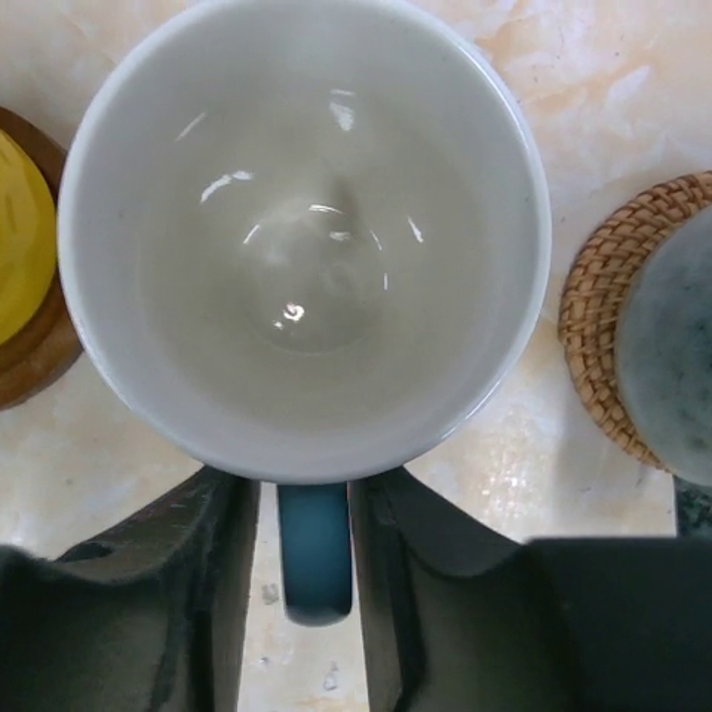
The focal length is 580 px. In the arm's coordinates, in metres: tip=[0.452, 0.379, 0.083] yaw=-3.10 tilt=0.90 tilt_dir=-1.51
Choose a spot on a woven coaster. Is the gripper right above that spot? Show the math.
Woven coaster: at (619, 248)
Spot straight below the gripper: (305, 439)
Offset right in the image ≈ 0.107 m
Offset up in the image ≈ 0.062 m
Image right, in the arm's axes = (cos(yaw), sin(yaw)) = (cos(-3.10), sin(-3.10)) = (-0.999, -0.042)
Image up, in the arm's axes = (-sin(yaw), cos(yaw)) = (0.042, -0.999)
Move = offset right × image right + offset up × image up = 0.107 × (-0.999, -0.042) + 0.062 × (0.042, -0.999) = (-0.104, -0.066) m
New position = tip + move = (0.452, 0.379) + (-0.104, -0.066) = (0.348, 0.313) m
Length of the move = √((-0.104)² + (-0.066)²) = 0.123 m
Lined up (within 0.02 m)? 0.123 ≥ 0.02, so no
